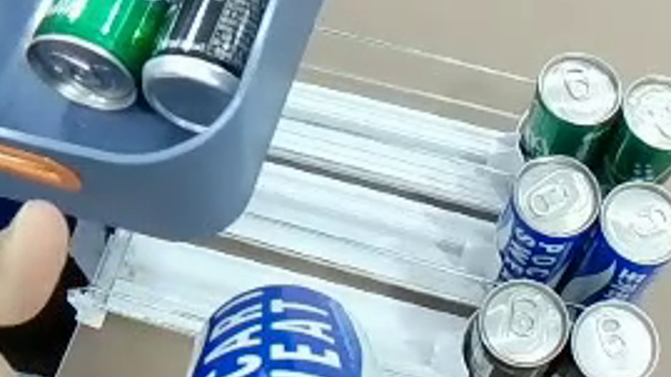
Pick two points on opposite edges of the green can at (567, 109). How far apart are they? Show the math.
Actual size ≈ 5.0 cm
Edges: (534, 99), (613, 125)
Size in pixels = sqrt((613 - 534)^2 + (125 - 99)^2) = 83 px
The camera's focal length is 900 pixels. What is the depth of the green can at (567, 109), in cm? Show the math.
Distance = focal length * actual size / size in pixels = 900 * 5.0 / 83 = 54.2 cm
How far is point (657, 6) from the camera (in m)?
0.703
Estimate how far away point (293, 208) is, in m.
0.658
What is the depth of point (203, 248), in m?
0.654
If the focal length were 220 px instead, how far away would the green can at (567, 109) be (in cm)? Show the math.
Distance = focal length * actual size / size in pixels = 220 * 5.0 / 83 = 13.3 cm
